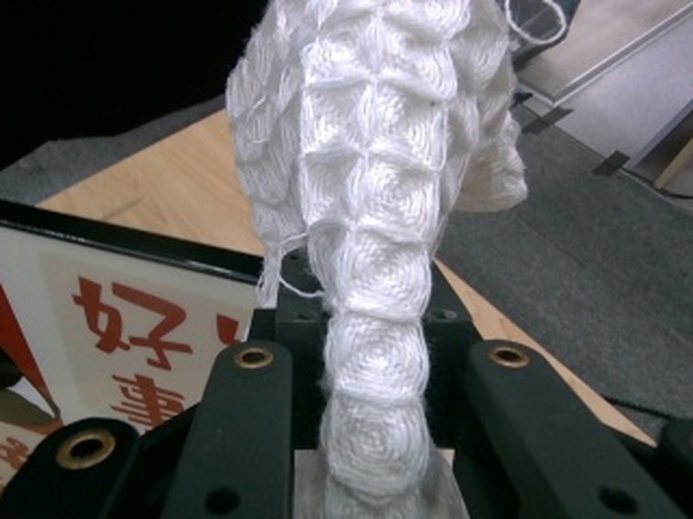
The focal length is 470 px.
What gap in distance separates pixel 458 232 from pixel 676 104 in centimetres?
97.8

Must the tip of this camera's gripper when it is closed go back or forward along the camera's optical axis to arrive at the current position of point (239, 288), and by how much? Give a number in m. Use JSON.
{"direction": "forward", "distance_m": 0.037}

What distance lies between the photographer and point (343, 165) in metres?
0.075

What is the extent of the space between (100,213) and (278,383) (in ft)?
1.781

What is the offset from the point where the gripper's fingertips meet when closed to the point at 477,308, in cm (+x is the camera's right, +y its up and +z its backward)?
(12.7, -4.2, -36.1)

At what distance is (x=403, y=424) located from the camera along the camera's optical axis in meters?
0.071

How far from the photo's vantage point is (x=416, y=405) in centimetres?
7.2

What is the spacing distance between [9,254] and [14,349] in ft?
0.213

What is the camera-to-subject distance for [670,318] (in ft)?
3.982

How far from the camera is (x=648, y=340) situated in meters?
1.177

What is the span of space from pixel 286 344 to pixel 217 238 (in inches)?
17.87

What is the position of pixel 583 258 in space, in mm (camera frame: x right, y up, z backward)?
(635, 3, -1308)

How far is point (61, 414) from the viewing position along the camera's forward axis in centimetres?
23.2

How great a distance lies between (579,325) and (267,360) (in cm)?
127.3

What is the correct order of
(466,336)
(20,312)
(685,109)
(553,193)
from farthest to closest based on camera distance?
(685,109) → (553,193) → (20,312) → (466,336)

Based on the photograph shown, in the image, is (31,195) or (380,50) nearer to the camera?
(380,50)

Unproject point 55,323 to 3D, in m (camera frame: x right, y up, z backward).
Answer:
(-0.120, -0.026, -0.185)

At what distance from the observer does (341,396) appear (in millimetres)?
72

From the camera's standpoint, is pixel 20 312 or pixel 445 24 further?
pixel 20 312

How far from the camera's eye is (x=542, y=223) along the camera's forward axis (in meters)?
1.370

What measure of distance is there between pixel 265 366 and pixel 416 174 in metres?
0.038

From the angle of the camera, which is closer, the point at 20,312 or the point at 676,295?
the point at 20,312

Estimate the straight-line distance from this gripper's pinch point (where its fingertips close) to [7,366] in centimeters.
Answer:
19.9

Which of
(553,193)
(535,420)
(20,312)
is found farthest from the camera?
(553,193)

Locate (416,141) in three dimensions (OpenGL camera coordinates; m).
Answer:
(0.011, 0.018, -0.074)

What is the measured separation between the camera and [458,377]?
3.14 inches

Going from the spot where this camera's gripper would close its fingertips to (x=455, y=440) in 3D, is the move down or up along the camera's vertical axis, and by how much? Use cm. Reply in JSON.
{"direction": "down", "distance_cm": 2.4}
